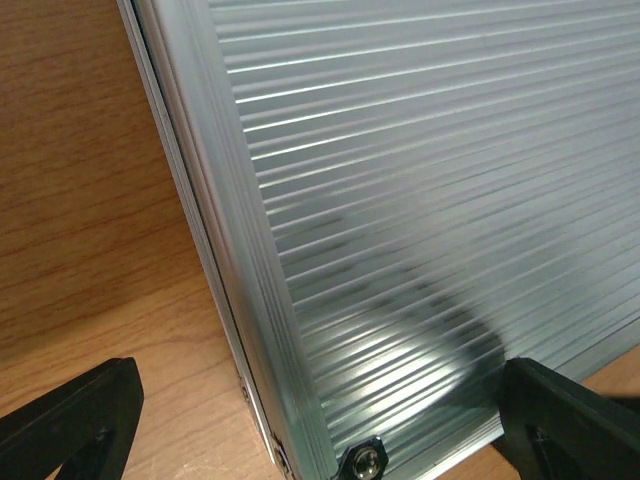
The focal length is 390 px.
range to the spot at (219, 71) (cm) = 6.6
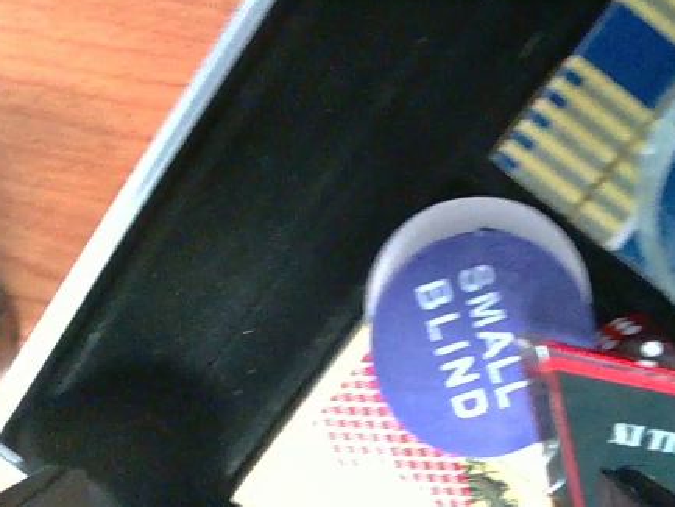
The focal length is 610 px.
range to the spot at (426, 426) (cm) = 12.4
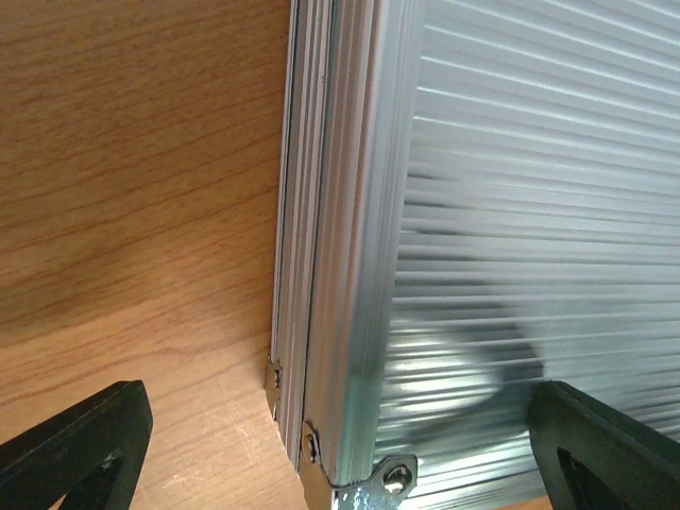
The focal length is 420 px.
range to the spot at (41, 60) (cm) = 10.1
